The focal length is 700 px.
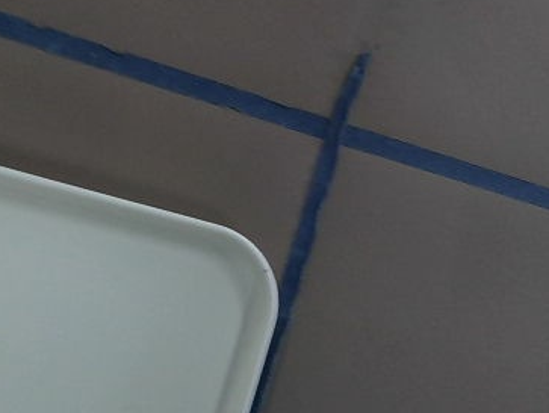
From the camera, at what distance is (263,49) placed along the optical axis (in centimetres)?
30.7

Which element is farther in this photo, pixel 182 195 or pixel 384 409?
pixel 384 409

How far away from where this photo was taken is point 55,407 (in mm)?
288

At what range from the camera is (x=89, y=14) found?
29.1 cm

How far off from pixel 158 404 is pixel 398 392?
0.354 ft

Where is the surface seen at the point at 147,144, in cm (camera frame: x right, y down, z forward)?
(-5.3, -2.6, 29.7)

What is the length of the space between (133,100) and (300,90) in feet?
0.237

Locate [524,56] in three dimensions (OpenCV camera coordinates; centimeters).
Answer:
(12.1, -7.3, 33.4)

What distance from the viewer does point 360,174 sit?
31.7 cm

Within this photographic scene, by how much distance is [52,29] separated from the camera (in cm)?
28.8

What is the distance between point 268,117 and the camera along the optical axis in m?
0.308

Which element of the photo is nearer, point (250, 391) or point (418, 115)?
point (250, 391)

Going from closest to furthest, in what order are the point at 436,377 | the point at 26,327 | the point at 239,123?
the point at 26,327 < the point at 239,123 < the point at 436,377

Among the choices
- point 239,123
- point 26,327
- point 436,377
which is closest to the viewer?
point 26,327

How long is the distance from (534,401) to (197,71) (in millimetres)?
222

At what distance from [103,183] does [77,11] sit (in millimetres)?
72

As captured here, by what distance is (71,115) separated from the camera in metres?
0.290

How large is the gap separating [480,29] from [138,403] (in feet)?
0.748

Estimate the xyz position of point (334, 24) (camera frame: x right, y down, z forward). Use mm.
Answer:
(27, -82, 314)

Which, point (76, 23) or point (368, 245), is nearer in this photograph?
point (76, 23)

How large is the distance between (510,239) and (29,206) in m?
0.217

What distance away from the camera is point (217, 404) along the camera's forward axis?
0.301m

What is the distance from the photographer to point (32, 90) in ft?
0.940
